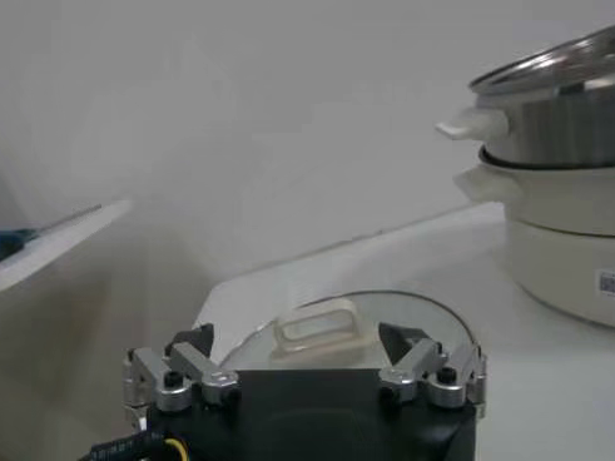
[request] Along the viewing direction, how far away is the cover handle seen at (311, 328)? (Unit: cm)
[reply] About 45.4cm
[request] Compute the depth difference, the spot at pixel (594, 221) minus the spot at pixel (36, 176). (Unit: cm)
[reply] About -41.2cm
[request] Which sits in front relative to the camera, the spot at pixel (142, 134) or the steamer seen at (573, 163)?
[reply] The steamer seen at (573, 163)
